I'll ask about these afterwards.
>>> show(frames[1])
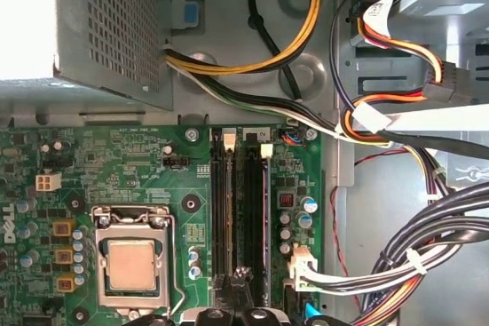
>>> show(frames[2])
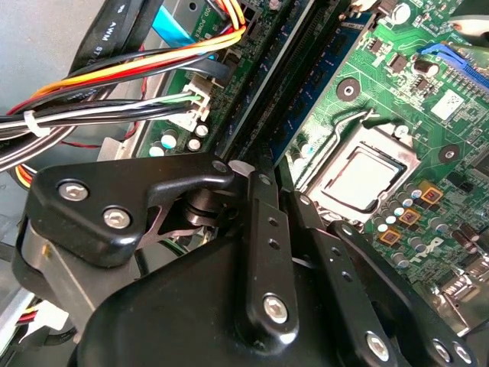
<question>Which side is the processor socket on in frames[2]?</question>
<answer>right</answer>
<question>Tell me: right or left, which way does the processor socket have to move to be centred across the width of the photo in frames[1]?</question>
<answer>right</answer>
